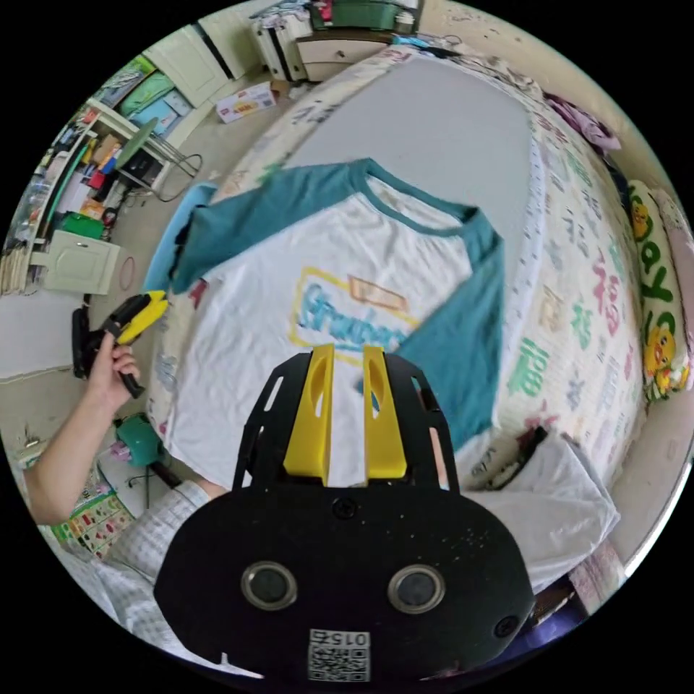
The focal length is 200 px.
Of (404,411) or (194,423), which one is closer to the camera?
(404,411)

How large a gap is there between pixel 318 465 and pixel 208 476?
512mm

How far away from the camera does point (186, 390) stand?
13.64 inches

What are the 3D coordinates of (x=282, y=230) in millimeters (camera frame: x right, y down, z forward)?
(-114, -214, 309)

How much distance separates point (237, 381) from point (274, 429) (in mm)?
317

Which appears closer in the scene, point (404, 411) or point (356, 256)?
point (404, 411)

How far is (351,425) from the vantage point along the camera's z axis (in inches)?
13.08

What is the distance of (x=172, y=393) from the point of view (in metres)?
0.354

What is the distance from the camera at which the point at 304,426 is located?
0.236 ft

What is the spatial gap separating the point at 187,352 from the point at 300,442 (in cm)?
42.1

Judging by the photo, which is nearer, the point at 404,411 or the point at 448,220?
the point at 404,411

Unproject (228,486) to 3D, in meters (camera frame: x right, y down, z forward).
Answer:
(-0.277, 0.311, 0.363)

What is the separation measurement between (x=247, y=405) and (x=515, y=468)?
0.577 metres

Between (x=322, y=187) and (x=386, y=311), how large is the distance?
256mm

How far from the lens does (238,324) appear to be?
0.328 m

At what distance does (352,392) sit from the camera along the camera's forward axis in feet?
1.071

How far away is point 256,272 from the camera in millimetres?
319

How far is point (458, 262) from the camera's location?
29.9cm

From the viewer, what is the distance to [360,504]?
4.5 centimetres

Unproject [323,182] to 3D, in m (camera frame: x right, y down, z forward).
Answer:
(-0.043, -0.308, 0.290)

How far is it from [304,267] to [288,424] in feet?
0.973
